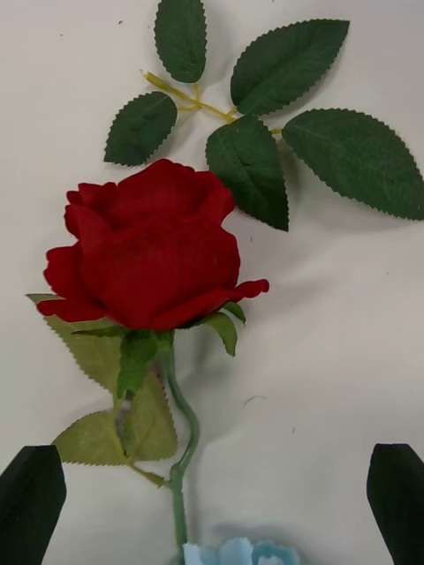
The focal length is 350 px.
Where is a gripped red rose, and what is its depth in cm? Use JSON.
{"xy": [161, 245], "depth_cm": 11.6}
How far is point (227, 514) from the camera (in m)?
0.17
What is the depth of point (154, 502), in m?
0.18
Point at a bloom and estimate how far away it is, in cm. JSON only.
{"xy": [236, 550], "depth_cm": 16.7}
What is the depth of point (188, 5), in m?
0.16
